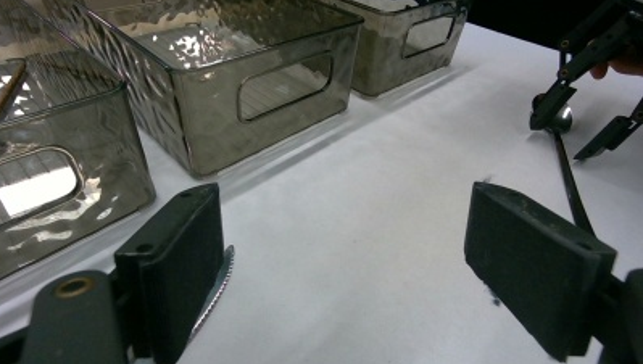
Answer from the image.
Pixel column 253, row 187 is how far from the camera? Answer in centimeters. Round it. 23 centimeters
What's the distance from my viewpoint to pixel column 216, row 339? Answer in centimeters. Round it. 15 centimeters
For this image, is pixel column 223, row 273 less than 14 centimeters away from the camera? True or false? false
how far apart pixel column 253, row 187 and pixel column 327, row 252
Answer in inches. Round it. 3 inches
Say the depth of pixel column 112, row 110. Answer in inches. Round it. 6 inches
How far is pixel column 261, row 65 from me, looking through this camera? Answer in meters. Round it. 0.21 meters
